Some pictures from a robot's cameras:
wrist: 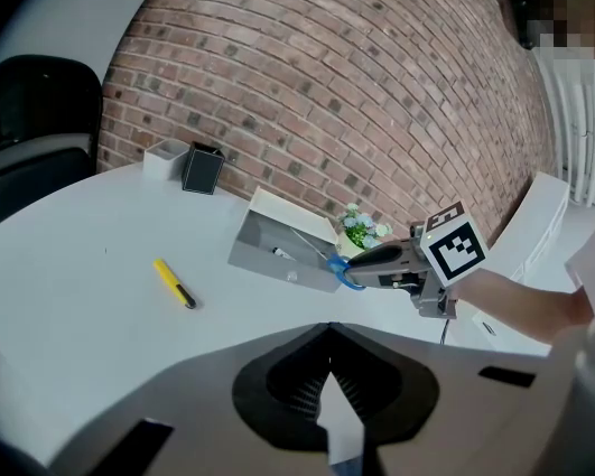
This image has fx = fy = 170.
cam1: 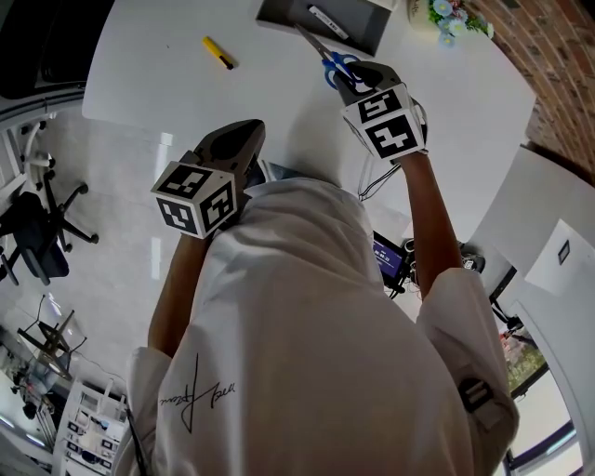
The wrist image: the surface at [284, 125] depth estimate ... 46.3 cm.
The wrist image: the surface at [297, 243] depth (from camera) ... 45.1 cm.
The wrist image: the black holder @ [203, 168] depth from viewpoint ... 41.2 cm.
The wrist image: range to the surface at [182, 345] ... 16.1 cm.
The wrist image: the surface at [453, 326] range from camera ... 76.1 cm.
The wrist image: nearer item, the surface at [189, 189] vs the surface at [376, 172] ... The surface at [189, 189].
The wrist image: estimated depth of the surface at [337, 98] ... 42.0 cm.
